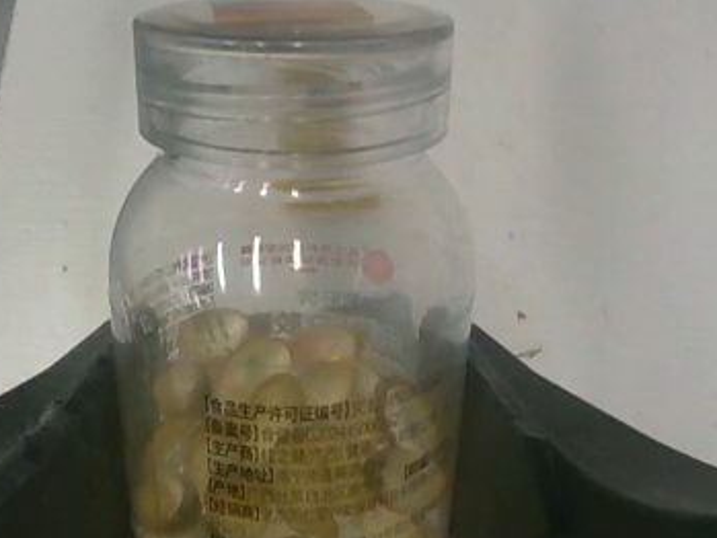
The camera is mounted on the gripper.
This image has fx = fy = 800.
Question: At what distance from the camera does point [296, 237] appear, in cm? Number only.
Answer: 8.9

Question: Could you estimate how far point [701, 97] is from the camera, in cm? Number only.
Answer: 38.3

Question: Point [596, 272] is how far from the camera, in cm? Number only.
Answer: 35.2

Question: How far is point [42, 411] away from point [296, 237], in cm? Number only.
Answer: 3.8

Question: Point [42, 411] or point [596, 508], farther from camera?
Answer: point [42, 411]

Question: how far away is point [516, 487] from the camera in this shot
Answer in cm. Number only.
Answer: 9.3

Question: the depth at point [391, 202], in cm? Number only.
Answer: 9.4

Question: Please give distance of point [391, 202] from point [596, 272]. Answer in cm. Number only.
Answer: 27.6

